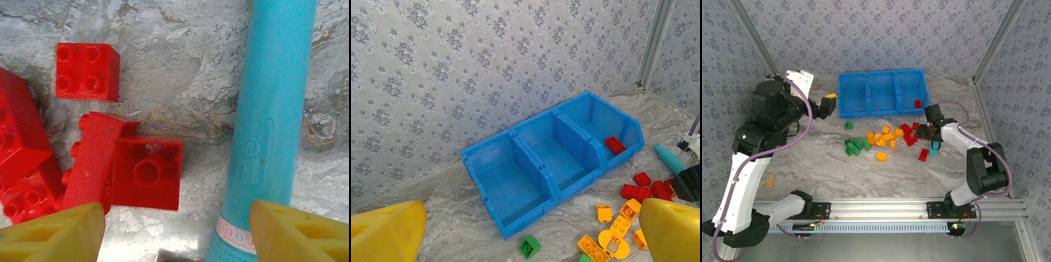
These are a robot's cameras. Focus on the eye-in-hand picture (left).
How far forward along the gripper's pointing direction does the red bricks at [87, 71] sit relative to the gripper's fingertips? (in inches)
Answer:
2.1 inches
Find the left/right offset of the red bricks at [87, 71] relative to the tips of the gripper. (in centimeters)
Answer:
left: 5.1 centimeters
